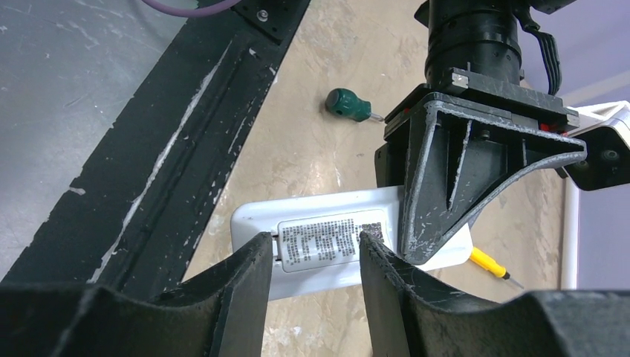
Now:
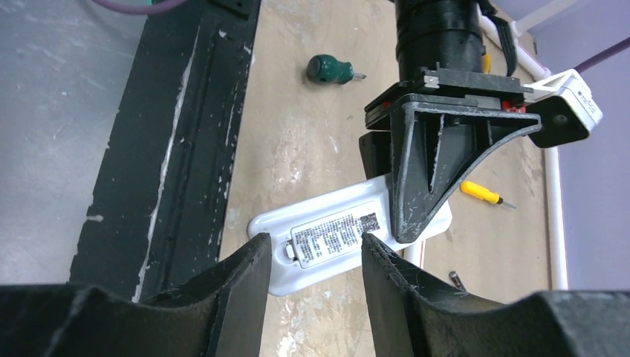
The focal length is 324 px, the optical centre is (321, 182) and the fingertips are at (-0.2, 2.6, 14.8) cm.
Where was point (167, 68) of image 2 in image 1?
[191, 70]
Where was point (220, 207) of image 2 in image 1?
[205, 211]
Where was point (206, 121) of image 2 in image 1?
[214, 126]
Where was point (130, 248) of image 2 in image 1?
[102, 228]
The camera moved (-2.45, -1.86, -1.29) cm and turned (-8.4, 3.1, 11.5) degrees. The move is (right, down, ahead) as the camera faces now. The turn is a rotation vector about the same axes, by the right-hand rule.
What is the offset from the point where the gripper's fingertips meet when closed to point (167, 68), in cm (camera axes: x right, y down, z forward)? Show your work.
Same point in image 1: (191, 70)
Lens distortion: small
Corrected for the turn = (191, 70) rotated by (8.4, -3.1, -11.5) degrees = (135, 43)
Disparity in x = 135 - 167 = -32 px
Pixels from centre = 135 - 321 = -186 px
Depth = (focal length * move right - pixels from centre * move ahead) / disparity = (324 * (-2.45) - (-186) * (-1.29)) / (-32) = (-793.8 - 239.94) / (-32) = -1033.74 / (-32) = 32.3 cm
Right of the camera ~ -15.4 cm
Down from the camera ~ -11.5 cm
From the fingertips = (right, down, depth) - fingertips = (-15.4, -11.5, 32.3) - (-0.2, 2.6, 14.8) = (-15.2, -14.1, 17.5) cm
Would closing now pinch that exact spot? no
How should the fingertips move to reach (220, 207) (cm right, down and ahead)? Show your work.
Same point in image 1: (205, 211)
Lens distortion: small
Corrected for the turn = (205, 211) rotated by (8.4, -3.1, -11.5) degrees = (189, 188)
Disparity in x = 189 - 220 = -31 px
Pixels from centre = 189 - 321 = -132 px
Depth = (focal length * move right - pixels from centre * move ahead) / disparity = (324 * (-2.45) - (-132) * (-1.29)) / (-31) = (-793.8 - 170.28) / (-31) = -964.08 / (-31) = 31.1 cm
Right of the camera = (x - centre x) * depth / focal length = (220 - 321) * 31.1 / 324 = -9.7 cm
Down from the camera = (y - centre y) * depth / focal length = (207 - 182) * 31.1 / 324 = 2.4 cm
From the fingertips = (right, down, depth) - fingertips = (-9.7, 2.4, 31.1) - (-0.2, 2.6, 14.8) = (-9.5, -0.2, 16.3) cm
Would closing now pinch that exact spot? no
